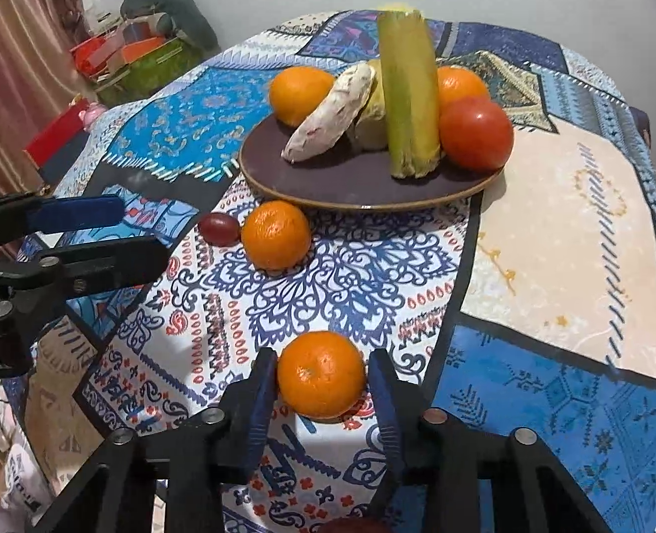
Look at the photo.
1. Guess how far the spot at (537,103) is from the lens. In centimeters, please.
approx. 27.0 cm
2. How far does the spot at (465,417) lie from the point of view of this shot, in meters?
approx. 0.109 m
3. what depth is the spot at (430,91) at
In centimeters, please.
approx. 15.7 cm
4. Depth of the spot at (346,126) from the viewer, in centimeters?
approx. 19.1 cm
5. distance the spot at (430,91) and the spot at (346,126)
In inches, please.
approx. 2.4 in
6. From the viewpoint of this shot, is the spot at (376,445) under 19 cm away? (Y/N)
Y
